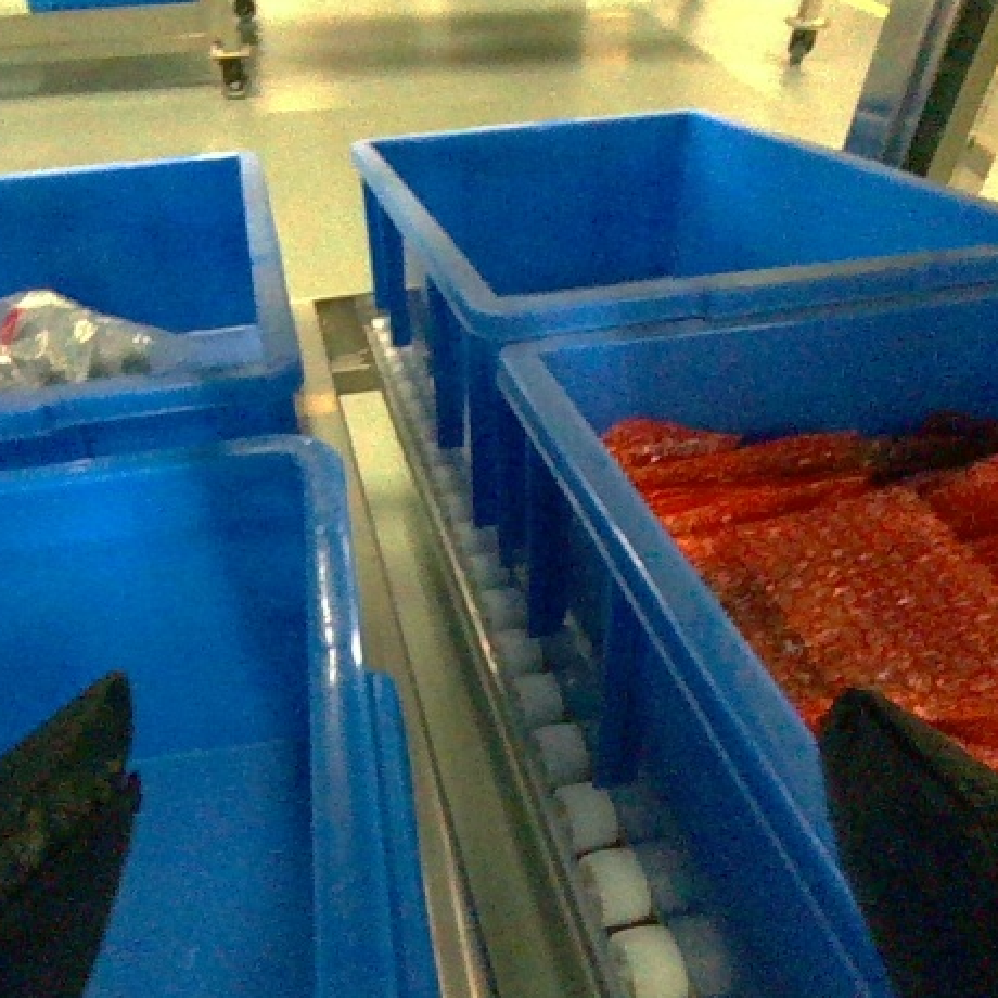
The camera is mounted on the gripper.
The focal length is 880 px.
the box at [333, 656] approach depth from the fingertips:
11.1 cm
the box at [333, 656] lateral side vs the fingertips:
left
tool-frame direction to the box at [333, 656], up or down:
down
